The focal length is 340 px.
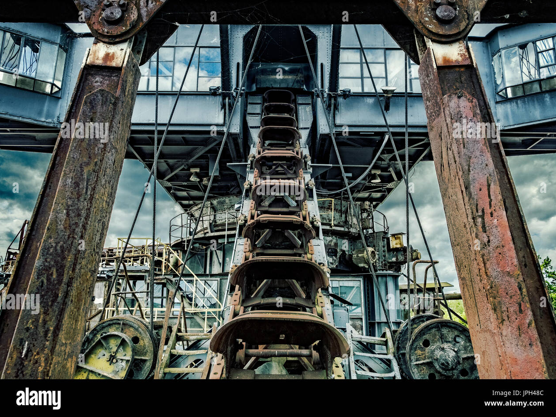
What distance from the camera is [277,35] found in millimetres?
11309

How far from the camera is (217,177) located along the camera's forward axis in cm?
1476

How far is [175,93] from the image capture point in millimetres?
12572

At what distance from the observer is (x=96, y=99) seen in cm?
227

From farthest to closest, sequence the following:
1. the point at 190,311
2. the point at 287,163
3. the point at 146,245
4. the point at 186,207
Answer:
the point at 186,207 → the point at 146,245 → the point at 190,311 → the point at 287,163

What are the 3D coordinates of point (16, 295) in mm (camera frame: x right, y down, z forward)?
(-1408, 468, 1836)

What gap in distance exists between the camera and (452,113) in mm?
2228

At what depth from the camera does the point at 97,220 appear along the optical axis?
2120mm

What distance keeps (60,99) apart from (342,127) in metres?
10.4

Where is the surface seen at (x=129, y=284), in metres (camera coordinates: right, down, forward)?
(-3.69, 1.88, 8.48)

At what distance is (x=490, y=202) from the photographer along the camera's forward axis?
1.98m

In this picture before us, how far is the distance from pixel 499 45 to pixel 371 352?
1249 centimetres

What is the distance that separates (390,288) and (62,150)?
45.2 ft

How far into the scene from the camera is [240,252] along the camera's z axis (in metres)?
5.43

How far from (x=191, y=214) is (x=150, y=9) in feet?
53.7

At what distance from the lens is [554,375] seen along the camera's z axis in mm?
1716

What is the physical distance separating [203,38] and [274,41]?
3363 millimetres

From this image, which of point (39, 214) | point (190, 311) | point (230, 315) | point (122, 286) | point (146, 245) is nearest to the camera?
point (39, 214)

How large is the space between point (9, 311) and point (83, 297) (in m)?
0.35

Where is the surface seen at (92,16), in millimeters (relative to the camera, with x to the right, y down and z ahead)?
(-1305, -1352, 2397)

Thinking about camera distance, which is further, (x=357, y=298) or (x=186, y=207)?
(x=186, y=207)

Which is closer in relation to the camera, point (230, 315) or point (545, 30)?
point (230, 315)

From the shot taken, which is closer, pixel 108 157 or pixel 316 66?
pixel 108 157
